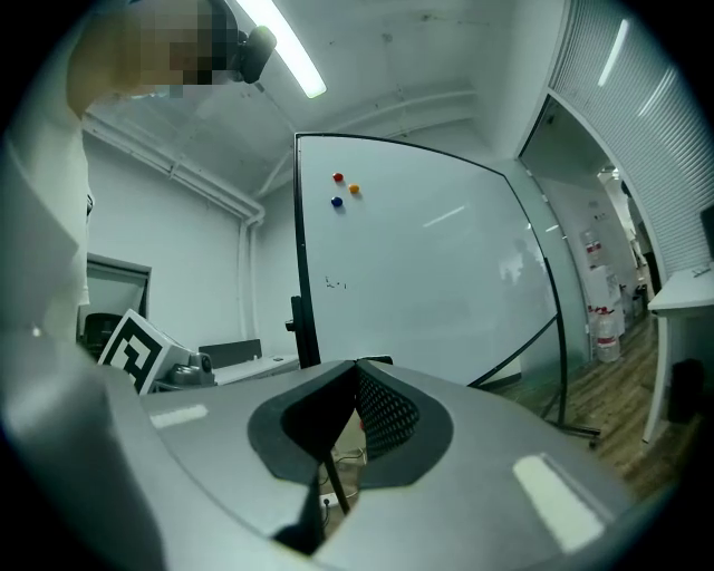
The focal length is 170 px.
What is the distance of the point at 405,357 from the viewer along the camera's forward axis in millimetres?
354

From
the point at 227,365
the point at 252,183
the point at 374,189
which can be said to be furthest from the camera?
the point at 252,183

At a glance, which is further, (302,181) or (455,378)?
(302,181)

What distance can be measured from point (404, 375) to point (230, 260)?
2597 mm

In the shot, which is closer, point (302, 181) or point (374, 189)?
point (302, 181)

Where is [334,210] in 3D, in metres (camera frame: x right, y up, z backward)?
(-0.061, 0.180, -0.407)

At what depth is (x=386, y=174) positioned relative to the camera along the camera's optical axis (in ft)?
1.594

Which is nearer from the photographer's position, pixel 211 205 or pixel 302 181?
pixel 302 181

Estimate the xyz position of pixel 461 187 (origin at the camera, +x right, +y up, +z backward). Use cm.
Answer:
(42.2, 38.2, -57.5)

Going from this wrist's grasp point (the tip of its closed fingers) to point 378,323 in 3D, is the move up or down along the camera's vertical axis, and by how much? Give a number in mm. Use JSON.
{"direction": "down", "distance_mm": 41}

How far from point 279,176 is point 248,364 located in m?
2.684

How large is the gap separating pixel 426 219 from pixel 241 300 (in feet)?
7.665

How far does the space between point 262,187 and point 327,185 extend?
2432 mm

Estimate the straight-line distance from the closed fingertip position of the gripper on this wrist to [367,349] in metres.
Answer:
0.253

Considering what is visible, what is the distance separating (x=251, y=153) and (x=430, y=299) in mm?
2936

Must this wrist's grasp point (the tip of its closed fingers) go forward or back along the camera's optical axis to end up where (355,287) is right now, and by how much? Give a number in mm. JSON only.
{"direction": "forward", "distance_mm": 262}

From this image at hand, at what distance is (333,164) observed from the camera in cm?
44.9

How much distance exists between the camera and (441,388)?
6.8 cm

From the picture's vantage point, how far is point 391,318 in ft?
1.211

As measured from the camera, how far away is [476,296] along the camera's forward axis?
0.448 m

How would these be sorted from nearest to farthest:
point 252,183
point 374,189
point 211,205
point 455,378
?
point 455,378, point 374,189, point 211,205, point 252,183

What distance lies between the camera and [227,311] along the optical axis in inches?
70.57

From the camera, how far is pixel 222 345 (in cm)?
143.9

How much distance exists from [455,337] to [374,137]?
0.744 m

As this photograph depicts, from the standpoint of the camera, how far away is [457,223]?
506mm

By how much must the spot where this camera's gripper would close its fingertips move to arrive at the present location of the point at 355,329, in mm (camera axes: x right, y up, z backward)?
(1, -49, -239)

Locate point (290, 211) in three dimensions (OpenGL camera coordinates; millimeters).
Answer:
(-1010, 1048, -2323)
